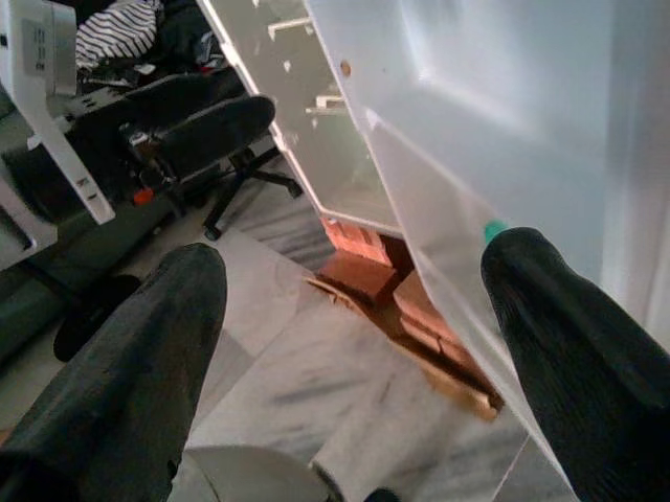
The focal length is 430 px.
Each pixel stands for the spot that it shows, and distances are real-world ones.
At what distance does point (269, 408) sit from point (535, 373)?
0.978 m

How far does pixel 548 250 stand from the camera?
8.6 cm

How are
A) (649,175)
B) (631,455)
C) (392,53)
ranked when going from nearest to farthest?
(631,455)
(649,175)
(392,53)

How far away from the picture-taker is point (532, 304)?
0.079 metres

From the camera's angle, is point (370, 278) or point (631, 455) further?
point (370, 278)

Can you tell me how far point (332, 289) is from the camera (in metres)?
1.053

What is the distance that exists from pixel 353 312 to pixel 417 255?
0.521 m

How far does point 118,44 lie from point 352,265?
88.6cm

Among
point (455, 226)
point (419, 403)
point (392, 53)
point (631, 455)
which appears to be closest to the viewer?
point (631, 455)

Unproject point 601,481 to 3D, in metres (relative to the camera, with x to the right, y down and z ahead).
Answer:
(0.041, 0.037, 0.065)

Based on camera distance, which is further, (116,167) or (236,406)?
(236,406)

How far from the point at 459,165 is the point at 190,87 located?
0.196 metres

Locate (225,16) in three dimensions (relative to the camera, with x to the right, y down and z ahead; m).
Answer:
(-0.180, -0.379, 0.697)

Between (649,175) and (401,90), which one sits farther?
(401,90)

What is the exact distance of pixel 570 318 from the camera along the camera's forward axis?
0.070 m

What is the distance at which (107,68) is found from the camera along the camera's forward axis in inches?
45.40

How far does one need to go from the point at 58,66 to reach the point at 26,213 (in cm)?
7.2

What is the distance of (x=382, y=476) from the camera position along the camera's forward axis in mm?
779

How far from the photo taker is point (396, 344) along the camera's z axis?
87.7cm

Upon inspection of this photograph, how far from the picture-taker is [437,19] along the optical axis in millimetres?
326

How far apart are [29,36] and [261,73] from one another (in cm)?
63.0

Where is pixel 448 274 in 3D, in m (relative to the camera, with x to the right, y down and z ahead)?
(0.146, 0.038, 0.543)

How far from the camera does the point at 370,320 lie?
1013 mm
